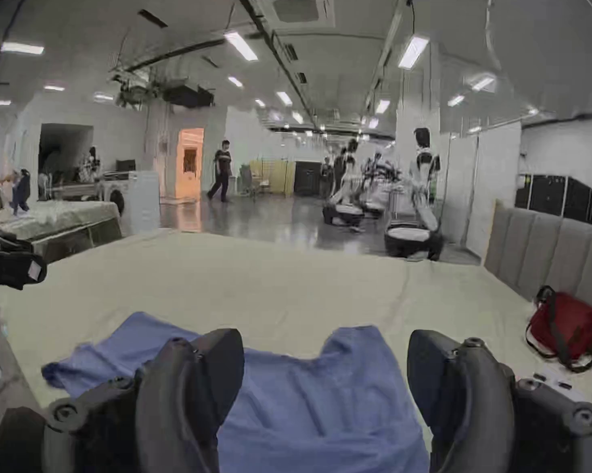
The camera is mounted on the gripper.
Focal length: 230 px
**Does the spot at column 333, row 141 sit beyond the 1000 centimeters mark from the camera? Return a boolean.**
false

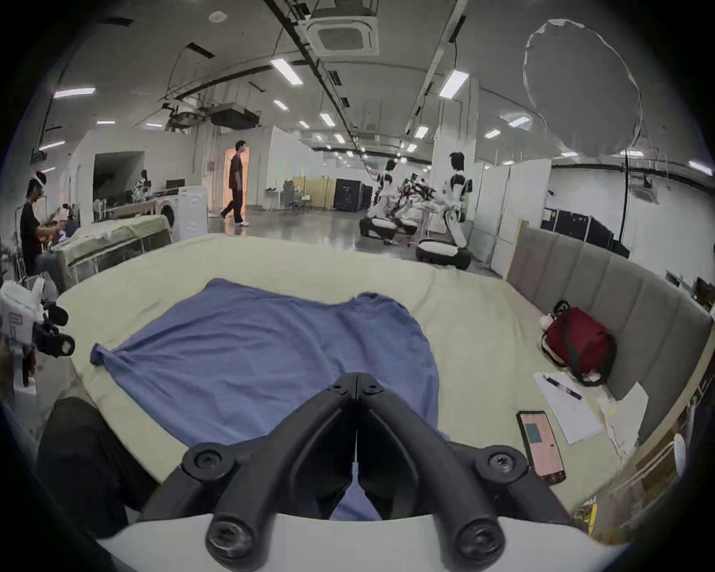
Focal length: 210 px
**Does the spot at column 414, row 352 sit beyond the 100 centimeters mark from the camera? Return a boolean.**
false

